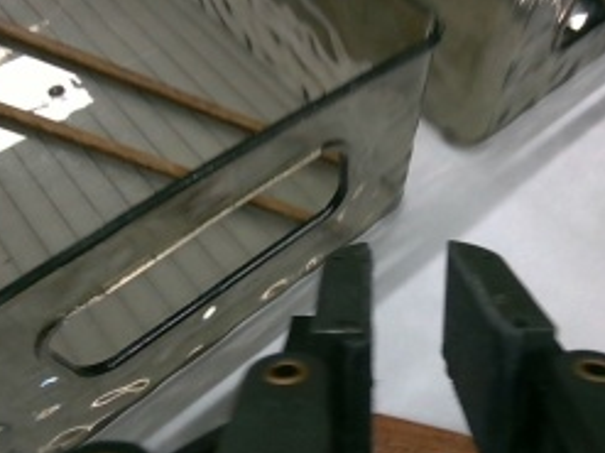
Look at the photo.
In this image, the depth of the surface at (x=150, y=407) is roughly 0.16 metres.
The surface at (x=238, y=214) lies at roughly 0.20 metres from the camera.
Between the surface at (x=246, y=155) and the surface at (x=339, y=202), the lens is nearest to the surface at (x=246, y=155).
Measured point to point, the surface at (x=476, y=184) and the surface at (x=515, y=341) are 0.14 metres apart.
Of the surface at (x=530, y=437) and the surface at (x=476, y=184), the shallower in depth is the surface at (x=530, y=437).
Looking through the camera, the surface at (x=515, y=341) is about 0.07 metres away.
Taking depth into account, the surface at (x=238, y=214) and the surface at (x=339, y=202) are 0.05 metres apart.
